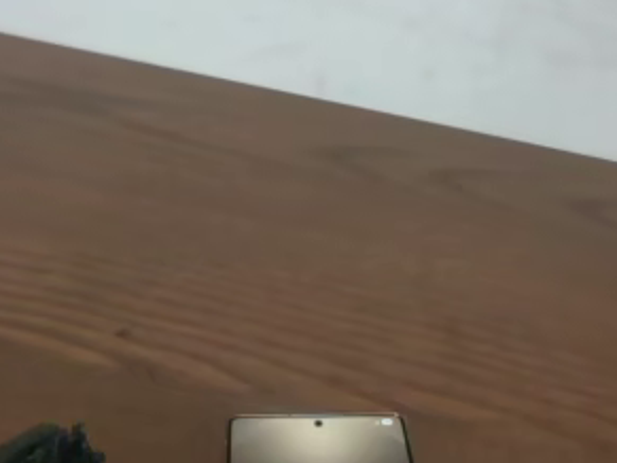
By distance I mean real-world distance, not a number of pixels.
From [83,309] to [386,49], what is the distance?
345 millimetres

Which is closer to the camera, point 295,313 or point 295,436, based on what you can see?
point 295,436

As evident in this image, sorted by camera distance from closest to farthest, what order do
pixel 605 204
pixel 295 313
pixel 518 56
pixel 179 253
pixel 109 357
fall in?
pixel 109 357 < pixel 295 313 < pixel 179 253 < pixel 605 204 < pixel 518 56

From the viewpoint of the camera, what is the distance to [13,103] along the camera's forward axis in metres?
0.53

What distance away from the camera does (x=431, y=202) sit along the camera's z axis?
1.611 feet

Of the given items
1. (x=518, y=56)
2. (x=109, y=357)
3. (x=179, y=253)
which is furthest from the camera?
(x=518, y=56)

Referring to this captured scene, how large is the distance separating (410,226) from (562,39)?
23.3 cm

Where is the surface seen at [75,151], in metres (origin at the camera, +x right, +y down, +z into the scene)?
(-0.154, -0.054, 0.484)

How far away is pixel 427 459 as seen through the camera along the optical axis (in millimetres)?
303

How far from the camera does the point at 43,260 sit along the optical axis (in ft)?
1.27

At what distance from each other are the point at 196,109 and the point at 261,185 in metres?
0.12

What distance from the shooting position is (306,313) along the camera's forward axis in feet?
1.23

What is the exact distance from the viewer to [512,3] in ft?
1.79

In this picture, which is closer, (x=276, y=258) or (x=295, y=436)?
(x=295, y=436)

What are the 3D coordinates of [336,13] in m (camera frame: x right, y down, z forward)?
(0.024, -0.181, 0.574)

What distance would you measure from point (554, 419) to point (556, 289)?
11.3cm

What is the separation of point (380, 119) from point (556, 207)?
173mm

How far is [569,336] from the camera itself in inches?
15.13

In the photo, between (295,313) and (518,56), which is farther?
(518,56)

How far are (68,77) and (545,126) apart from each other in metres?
0.40

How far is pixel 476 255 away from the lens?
1.452ft

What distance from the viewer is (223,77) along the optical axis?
620mm

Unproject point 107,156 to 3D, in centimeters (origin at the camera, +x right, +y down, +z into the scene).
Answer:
(-13.3, -5.1, 48.5)
